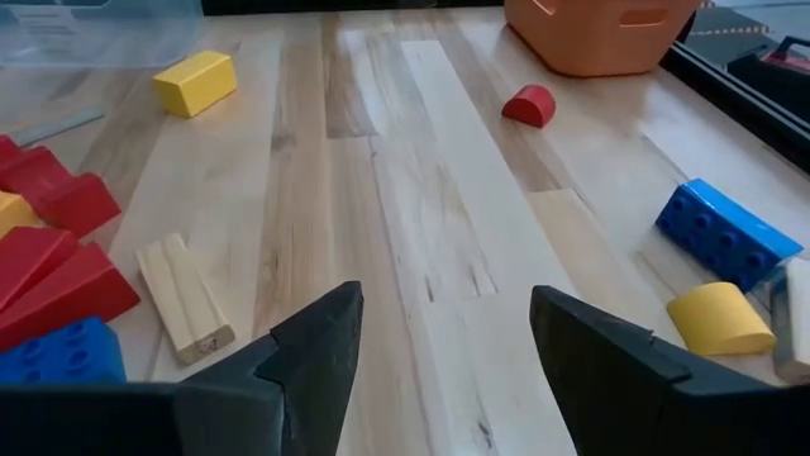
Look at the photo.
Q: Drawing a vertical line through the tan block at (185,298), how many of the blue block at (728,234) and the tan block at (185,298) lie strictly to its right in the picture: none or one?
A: One.
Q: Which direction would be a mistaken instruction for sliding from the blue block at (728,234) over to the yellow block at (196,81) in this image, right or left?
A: Right.
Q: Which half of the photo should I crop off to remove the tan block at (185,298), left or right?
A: Left.
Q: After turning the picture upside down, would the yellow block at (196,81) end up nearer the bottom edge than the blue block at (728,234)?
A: Yes.
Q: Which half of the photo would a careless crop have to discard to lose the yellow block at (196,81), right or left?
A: Left.
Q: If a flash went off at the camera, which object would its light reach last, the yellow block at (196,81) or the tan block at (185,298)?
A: The yellow block.
